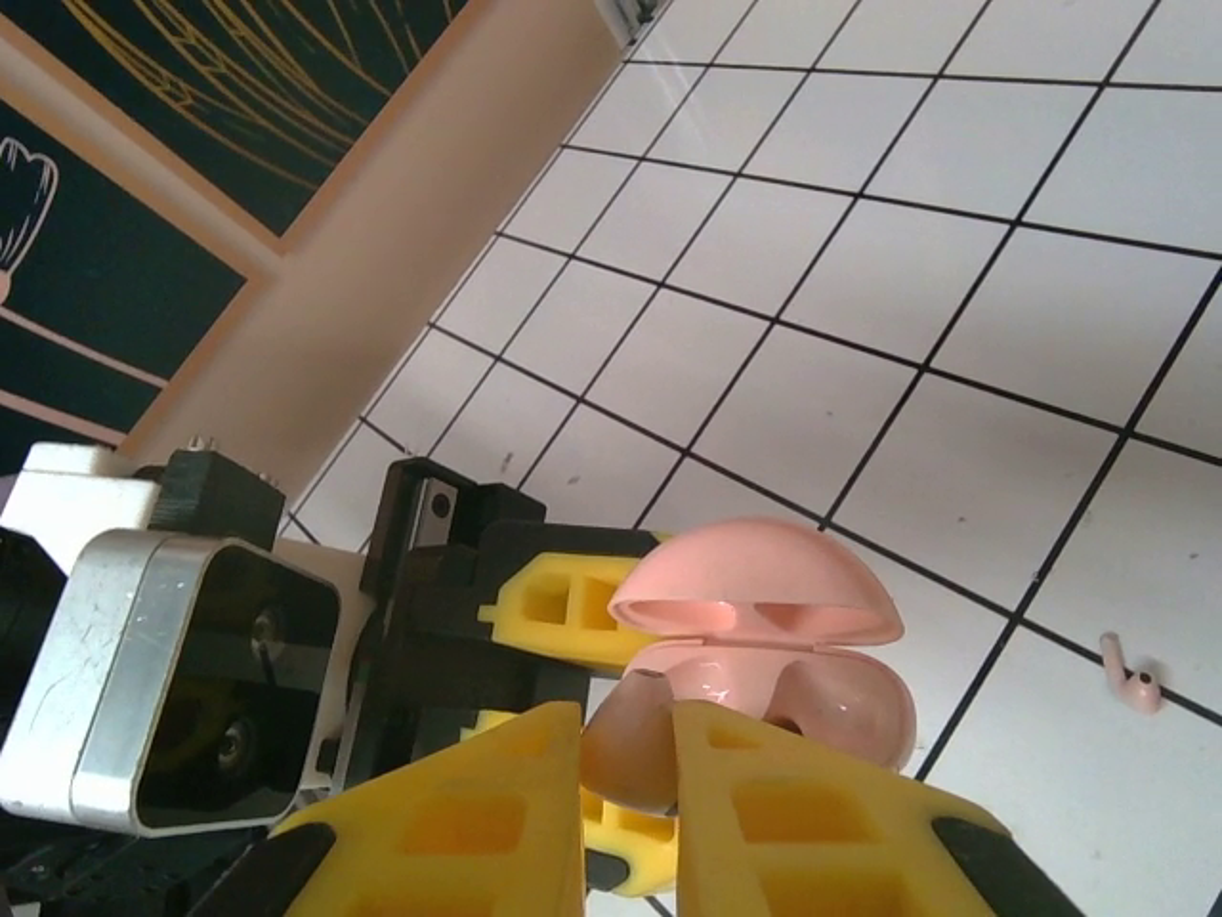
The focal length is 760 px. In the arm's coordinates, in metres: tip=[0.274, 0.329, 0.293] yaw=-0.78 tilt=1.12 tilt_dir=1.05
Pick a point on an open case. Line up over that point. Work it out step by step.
Open case: pixel (802, 677)
Spot straight below the gripper: (631, 747)
Error right in the picture ≈ 0.016 m
Error up in the picture ≈ 0.013 m
Picture right, in the arm's axes = (cos(yaw), sin(yaw)) = (cos(-0.78), sin(-0.78)) = (0.711, -0.703)
Picture up, in the arm's axes = (-sin(yaw), cos(yaw)) = (0.703, 0.711)
Move = error right · picture right + error up · picture up = 0.016 · (0.711, -0.703) + 0.013 · (0.703, 0.711) = (0.021, -0.002) m
Target = tip + move = (0.274, 0.329) + (0.021, -0.002) = (0.295, 0.327) m
Distance to move = √(0.021² + (-0.002)²) = 0.021 m
Already lined up (within 0.02 m)? 0.021 ≥ 0.02, so no
